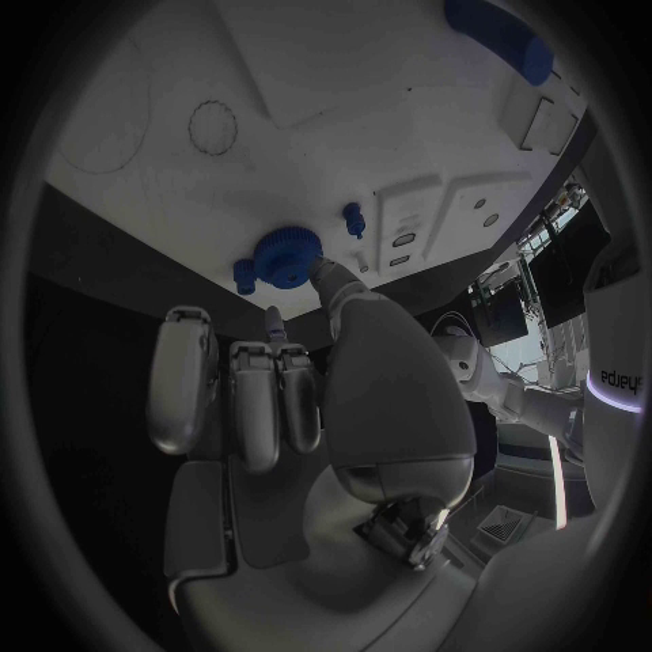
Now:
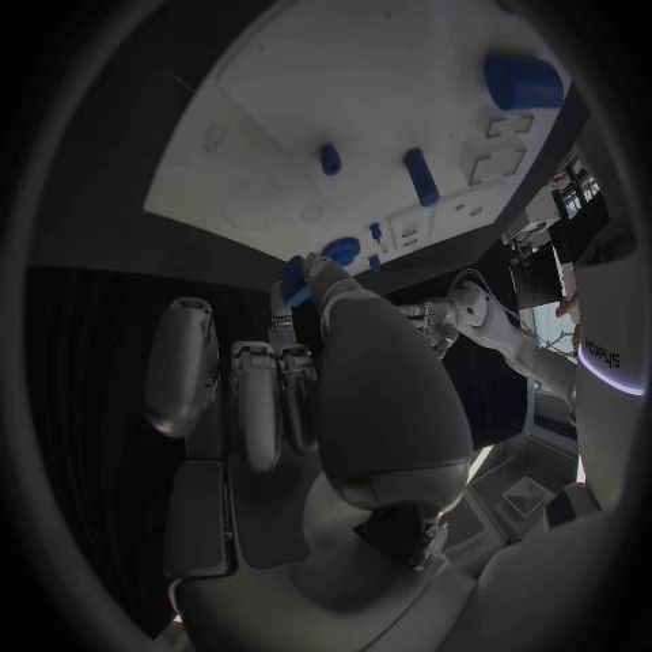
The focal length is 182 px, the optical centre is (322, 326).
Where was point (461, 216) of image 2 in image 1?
[471, 225]
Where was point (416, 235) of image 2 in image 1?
[411, 247]
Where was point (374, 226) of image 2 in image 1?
[351, 209]
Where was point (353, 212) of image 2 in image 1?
[314, 158]
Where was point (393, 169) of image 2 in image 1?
[420, 19]
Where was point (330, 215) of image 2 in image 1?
[263, 153]
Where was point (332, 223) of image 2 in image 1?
[267, 180]
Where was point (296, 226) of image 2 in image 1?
[190, 174]
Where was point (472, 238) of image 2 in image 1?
[463, 268]
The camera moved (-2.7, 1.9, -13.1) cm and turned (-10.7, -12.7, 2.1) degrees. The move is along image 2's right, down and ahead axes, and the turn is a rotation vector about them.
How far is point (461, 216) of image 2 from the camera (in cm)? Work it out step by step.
Same point in image 1: (471, 225)
Lens distortion: too large to triangulate
Depth: about 22.5 cm
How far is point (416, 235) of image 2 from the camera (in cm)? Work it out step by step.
Same point in image 1: (411, 247)
Lens distortion: too large to triangulate
Depth: about 26.9 cm
